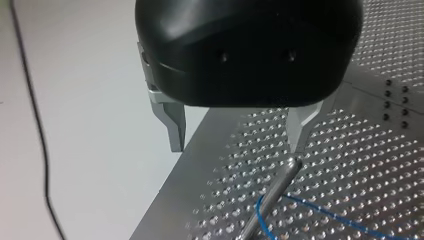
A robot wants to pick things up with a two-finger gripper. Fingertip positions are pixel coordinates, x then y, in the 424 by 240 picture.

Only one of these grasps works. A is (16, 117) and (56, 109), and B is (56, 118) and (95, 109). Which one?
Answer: A

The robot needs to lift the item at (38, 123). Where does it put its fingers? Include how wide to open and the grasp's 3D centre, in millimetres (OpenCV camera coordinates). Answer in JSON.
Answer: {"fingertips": [[24, 112], [47, 107]], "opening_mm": 28, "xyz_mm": [-239, -26, 407]}

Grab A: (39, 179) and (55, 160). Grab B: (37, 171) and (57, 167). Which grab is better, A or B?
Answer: B

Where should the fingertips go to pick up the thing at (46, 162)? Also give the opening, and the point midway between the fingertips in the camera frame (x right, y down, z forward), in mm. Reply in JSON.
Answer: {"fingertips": [[34, 172], [60, 166]], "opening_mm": 28, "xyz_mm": [-196, 47, 357]}

